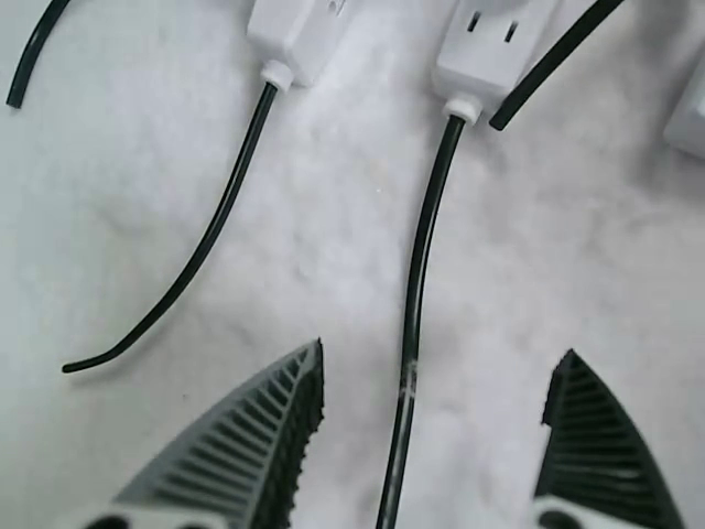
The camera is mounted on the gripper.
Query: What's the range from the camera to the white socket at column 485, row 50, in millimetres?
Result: 141
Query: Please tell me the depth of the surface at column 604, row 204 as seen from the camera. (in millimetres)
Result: 146
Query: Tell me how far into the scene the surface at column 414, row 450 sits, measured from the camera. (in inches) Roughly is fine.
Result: 6
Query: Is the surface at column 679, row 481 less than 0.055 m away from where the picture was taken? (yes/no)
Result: no
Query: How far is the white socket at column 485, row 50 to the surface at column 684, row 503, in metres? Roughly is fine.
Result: 0.14
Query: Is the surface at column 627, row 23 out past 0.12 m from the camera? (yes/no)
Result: yes
